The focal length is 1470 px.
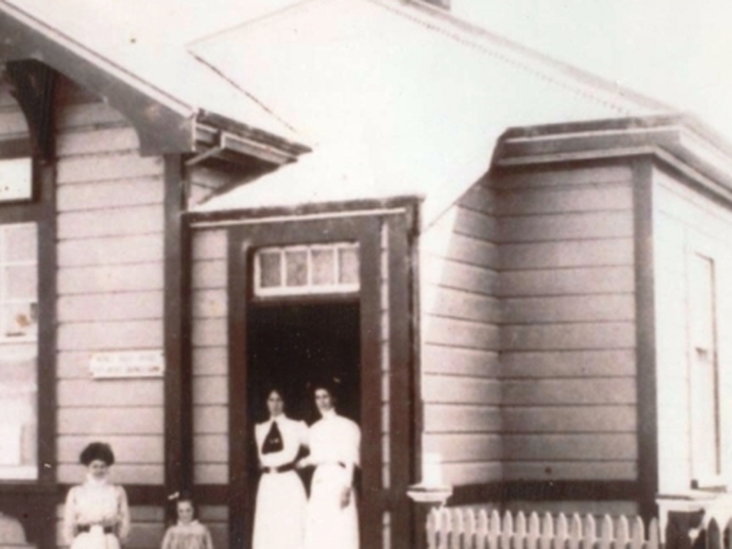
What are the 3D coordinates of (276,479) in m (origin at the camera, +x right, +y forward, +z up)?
(-0.70, 11.33, -1.58)

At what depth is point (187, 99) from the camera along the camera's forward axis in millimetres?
10511

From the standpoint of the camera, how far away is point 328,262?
35.3ft

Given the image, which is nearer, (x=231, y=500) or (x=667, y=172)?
(x=231, y=500)

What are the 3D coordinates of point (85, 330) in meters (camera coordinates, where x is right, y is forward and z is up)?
(-2.19, 11.36, -0.44)

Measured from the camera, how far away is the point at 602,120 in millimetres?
11898

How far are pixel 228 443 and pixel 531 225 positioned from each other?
10.9 ft

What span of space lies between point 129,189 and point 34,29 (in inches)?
55.8

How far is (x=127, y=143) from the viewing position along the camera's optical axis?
11.4 m

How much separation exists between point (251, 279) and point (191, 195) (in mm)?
843

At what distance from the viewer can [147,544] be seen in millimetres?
11026

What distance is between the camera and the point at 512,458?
12285 mm

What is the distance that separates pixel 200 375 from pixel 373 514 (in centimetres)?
172

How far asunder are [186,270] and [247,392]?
1.03m

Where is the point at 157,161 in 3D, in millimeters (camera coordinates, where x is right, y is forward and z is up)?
(-1599, 11215, 869)

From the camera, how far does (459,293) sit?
37.8ft

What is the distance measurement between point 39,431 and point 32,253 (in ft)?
4.76

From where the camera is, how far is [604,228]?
1223cm

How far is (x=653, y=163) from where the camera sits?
12.2 m
